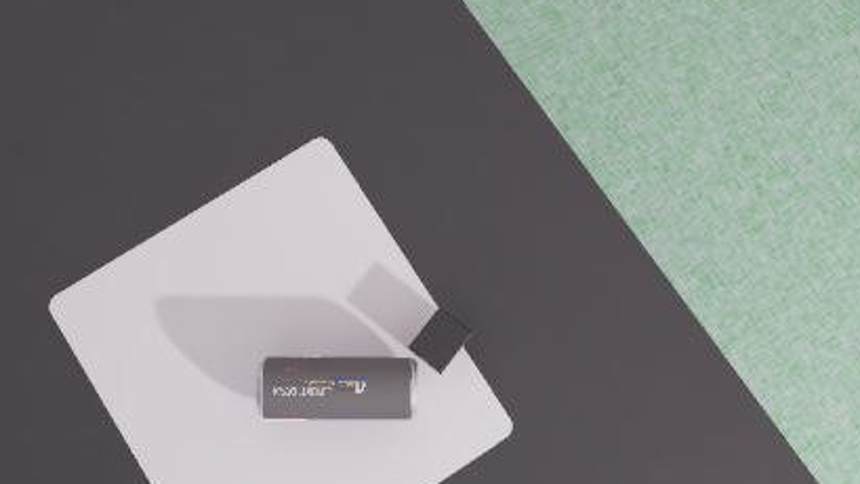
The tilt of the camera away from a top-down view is 10°.
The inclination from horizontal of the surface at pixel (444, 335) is 0°.
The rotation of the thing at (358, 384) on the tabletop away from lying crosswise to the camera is 0°.
